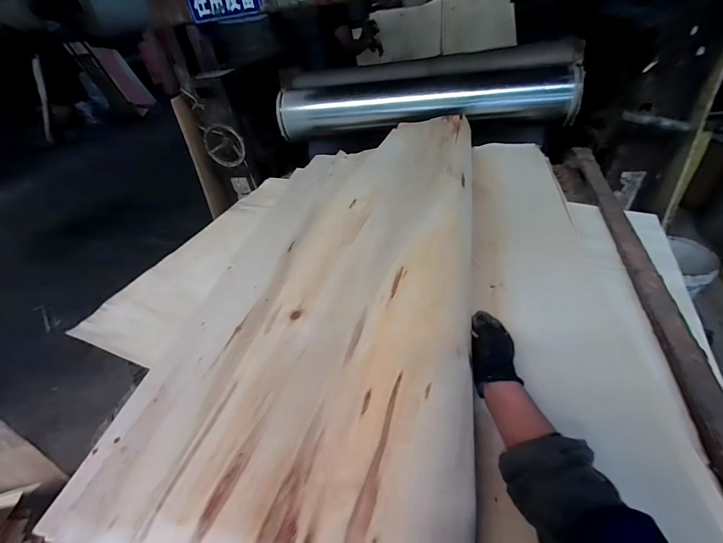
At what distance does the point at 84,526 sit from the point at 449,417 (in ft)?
1.505

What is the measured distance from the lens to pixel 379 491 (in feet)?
1.036

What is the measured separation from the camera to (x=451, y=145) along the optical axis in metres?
0.888

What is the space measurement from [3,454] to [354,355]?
1.985m

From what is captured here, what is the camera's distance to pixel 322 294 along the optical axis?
0.542 m

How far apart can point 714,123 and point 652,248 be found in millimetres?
1878

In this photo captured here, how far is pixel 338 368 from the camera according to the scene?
16.78 inches

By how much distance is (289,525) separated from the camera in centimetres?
31.0

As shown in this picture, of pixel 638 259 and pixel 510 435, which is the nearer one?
pixel 510 435

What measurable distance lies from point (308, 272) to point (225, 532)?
0.366 m

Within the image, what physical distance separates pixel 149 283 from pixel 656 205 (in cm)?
153.6

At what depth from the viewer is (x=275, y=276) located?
73.0cm

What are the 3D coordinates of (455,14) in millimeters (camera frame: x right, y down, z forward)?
(588, -1607, 2098)

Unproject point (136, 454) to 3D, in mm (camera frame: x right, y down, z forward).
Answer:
(-319, 259, 473)

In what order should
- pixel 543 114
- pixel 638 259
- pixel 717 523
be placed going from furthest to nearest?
pixel 543 114, pixel 638 259, pixel 717 523

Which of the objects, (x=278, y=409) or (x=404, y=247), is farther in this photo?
(x=404, y=247)

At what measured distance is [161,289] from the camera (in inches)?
33.22

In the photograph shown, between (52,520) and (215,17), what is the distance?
4.029ft

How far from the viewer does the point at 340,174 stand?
112.2cm

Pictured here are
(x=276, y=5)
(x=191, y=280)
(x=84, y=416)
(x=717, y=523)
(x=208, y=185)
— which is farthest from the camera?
(x=84, y=416)

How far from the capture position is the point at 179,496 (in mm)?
369

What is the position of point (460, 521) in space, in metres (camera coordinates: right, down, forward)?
(0.095, 0.241, 0.322)
